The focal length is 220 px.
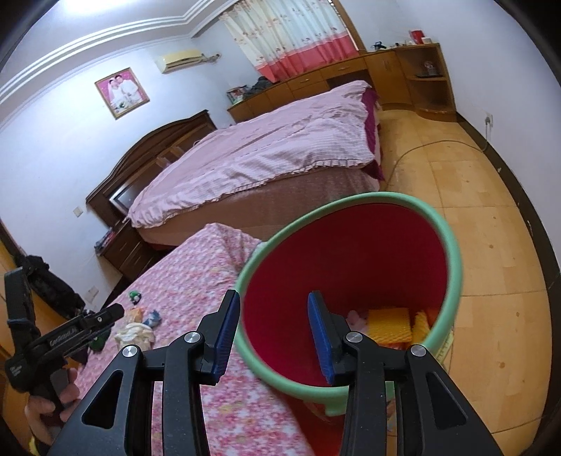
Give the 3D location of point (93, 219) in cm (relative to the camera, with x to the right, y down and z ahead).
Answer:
(-183.5, -21.1, 159.8)

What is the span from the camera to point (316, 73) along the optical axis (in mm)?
2198

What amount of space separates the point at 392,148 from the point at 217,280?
5.623 feet

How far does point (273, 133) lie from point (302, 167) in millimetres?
572

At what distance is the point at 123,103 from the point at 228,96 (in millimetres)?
1887

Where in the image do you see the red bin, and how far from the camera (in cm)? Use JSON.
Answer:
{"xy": [333, 263], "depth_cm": 33.0}

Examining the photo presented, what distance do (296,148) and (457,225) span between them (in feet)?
2.678

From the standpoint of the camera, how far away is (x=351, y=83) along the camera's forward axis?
4.993ft

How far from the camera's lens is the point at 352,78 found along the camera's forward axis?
205.7 cm

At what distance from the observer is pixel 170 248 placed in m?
1.663

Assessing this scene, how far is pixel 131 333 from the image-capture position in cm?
25.3

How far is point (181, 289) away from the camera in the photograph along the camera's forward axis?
344 mm

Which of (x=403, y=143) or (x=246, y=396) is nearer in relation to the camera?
(x=246, y=396)

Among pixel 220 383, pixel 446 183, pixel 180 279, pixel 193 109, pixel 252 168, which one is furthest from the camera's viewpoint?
pixel 193 109

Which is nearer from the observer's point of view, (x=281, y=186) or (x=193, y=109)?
(x=281, y=186)

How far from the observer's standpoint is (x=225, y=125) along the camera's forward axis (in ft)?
10.111

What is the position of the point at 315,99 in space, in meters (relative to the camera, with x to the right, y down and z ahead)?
(0.332, -1.190, 1.538)

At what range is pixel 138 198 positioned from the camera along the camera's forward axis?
1785 mm
